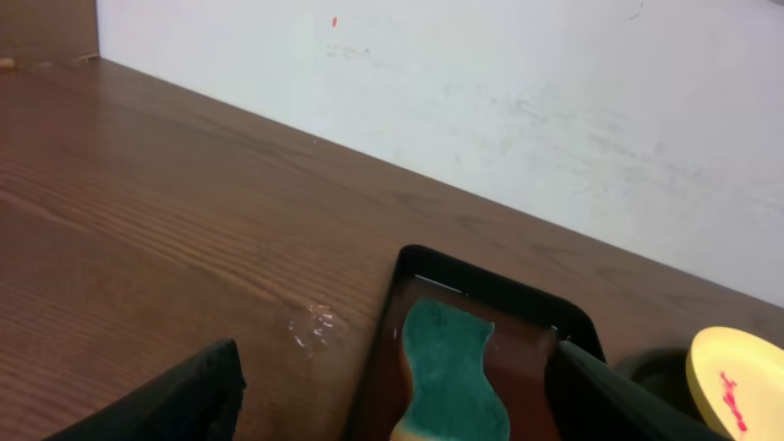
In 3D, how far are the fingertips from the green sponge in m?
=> About 0.180 meters
